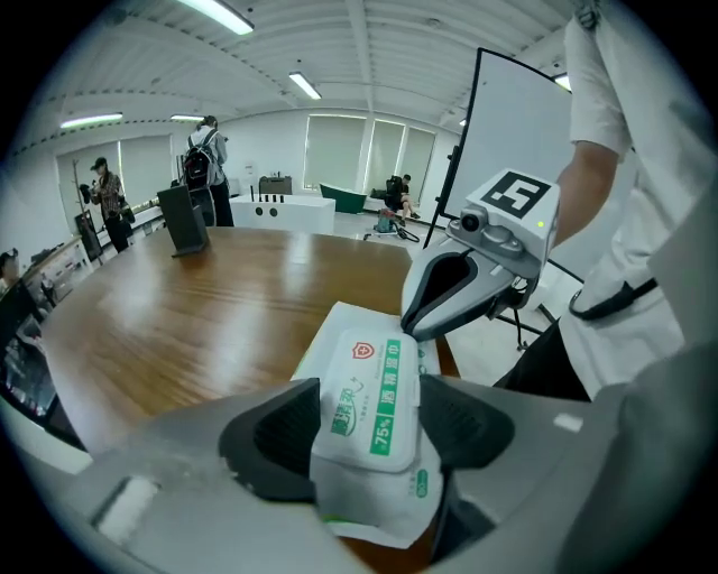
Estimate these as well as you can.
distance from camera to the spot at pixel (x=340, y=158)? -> 3.667 m
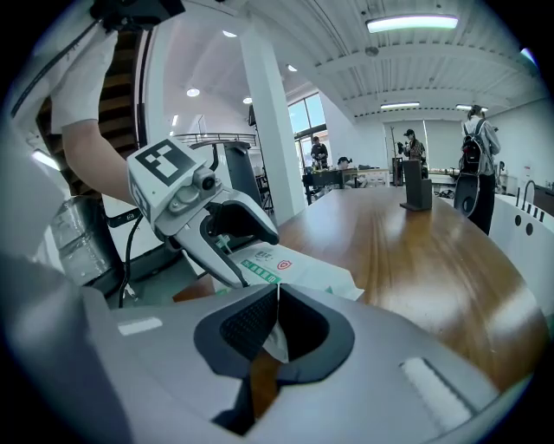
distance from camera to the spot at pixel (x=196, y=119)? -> 4.583 m
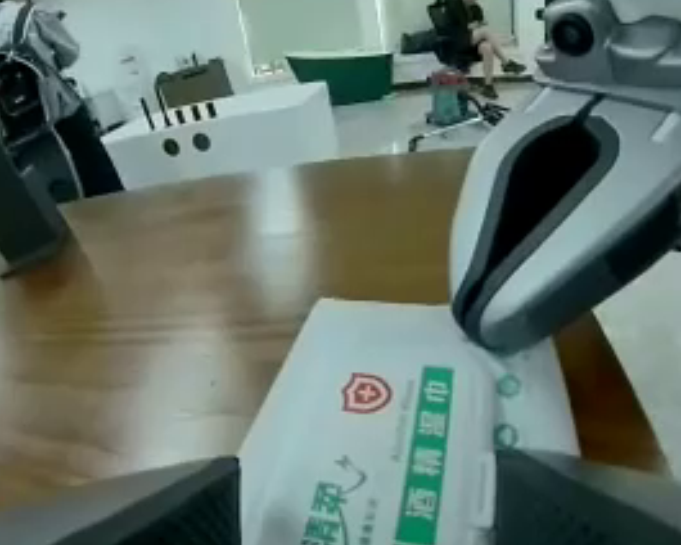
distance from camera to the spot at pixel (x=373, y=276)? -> 0.271 m
